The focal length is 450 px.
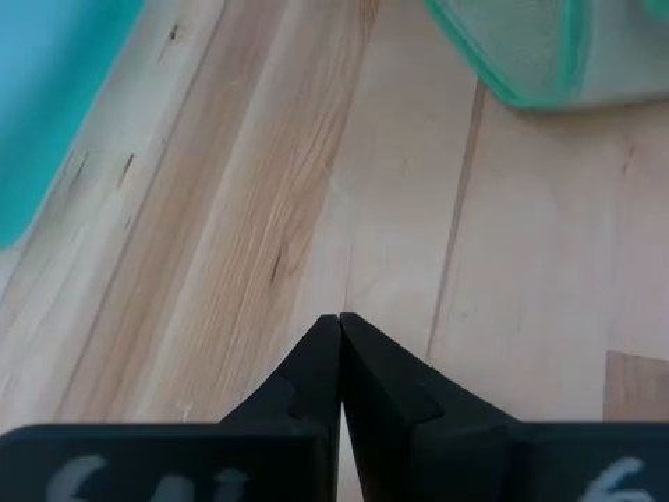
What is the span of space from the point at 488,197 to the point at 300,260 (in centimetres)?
6.2

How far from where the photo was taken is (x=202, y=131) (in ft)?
0.604

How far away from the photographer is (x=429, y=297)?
0.136 meters

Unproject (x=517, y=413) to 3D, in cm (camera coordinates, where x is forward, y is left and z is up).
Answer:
(11.8, -4.6, -4.1)

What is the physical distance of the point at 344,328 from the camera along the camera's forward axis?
0.317 feet

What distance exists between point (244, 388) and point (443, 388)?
85mm

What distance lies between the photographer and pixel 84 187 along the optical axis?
0.189 meters

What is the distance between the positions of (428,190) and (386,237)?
0.82 inches

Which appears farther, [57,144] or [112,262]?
[57,144]

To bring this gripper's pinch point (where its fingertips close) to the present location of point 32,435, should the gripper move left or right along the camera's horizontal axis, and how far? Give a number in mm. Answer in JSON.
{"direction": "left", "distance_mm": 24}

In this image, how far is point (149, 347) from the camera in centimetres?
15.1

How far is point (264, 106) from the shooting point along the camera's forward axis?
0.181 m

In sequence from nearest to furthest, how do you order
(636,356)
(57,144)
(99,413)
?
(636,356) < (99,413) < (57,144)

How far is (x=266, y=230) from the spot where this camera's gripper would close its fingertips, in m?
0.060

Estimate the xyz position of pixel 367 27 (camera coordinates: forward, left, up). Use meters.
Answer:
(0.183, -0.013, 0.090)

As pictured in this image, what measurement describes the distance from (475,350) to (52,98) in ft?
0.675

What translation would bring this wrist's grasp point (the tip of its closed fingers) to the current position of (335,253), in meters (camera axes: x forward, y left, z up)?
(0.039, 0.000, 0.019)

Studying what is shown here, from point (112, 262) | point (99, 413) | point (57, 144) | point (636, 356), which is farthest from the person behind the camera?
point (57, 144)

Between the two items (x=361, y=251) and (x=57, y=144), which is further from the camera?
(x=57, y=144)

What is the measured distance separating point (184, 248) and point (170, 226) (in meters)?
0.013

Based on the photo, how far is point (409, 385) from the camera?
0.069 metres

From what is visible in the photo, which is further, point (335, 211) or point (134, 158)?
point (134, 158)

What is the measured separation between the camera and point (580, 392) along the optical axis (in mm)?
117

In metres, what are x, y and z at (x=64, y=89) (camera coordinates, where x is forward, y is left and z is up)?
(0.200, 0.126, 0.076)

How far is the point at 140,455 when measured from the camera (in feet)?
0.111

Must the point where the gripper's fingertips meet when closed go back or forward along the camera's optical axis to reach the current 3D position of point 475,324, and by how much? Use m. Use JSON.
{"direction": "forward", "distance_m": 0.020}

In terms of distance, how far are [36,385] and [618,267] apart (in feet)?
0.635
